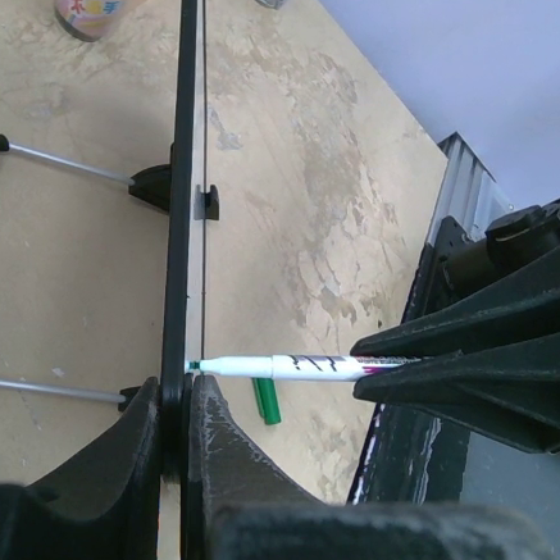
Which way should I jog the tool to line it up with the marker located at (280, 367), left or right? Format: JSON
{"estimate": "right"}
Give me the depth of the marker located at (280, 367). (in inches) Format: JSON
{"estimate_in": 8.6}
